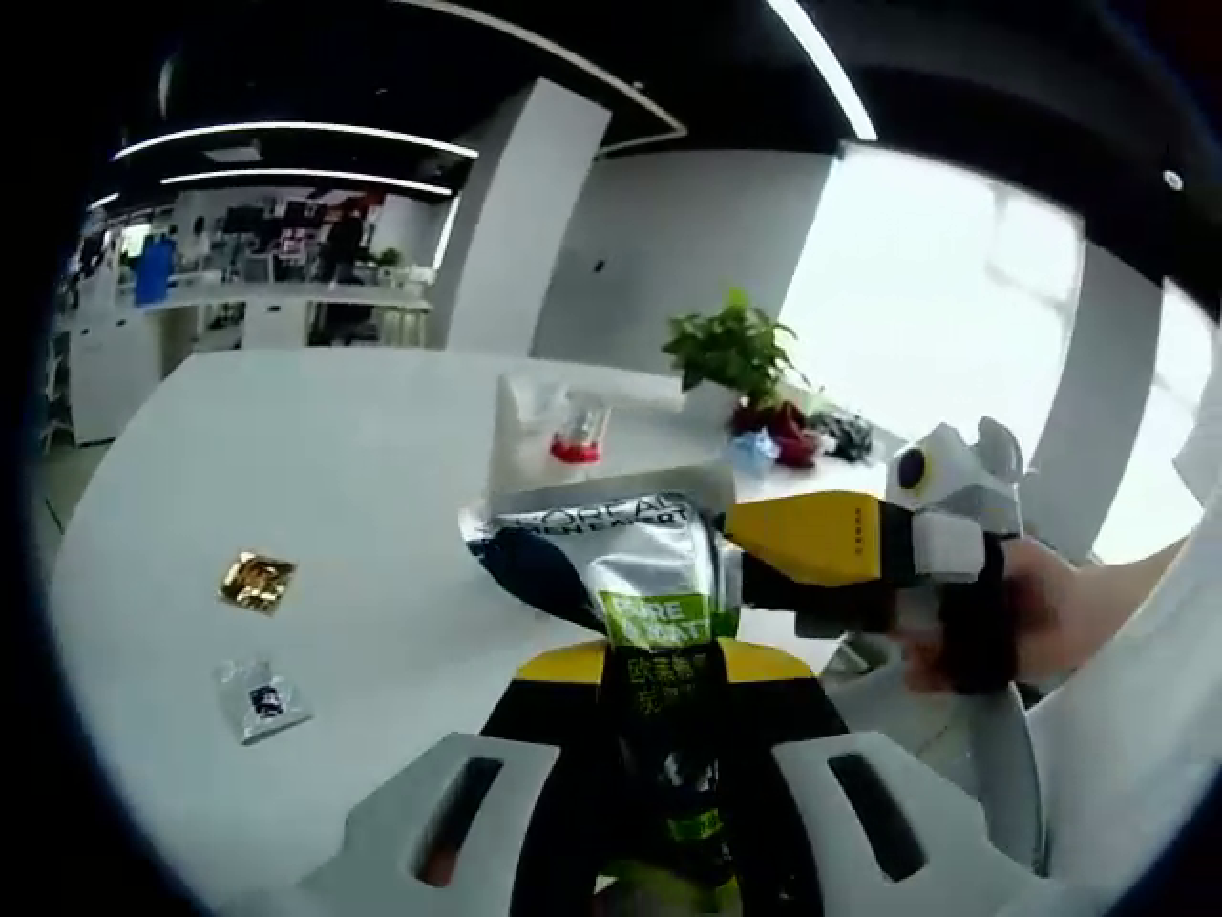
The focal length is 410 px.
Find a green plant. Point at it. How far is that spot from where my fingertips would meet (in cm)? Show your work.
Where the fingertips would meet: pixel (643, 626), depth ≈ 12.4 cm
Green plant: pixel (732, 348), depth ≈ 99.9 cm
Ahead = object depth - fingertip depth = 99.9 - 12.4 = 87.5 cm
Right of the fingertips ≈ 21.2 cm
Down from the fingertips ≈ -36.6 cm
Straight-line distance = sqrt(ahead^2 + right^2 + down^2) = sqrt(87.5^2 + 21.2^2 + (-36.6)^2) = 97.2 cm
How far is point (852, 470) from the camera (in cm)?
119.8
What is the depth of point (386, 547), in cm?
30.8
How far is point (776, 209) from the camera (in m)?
2.19
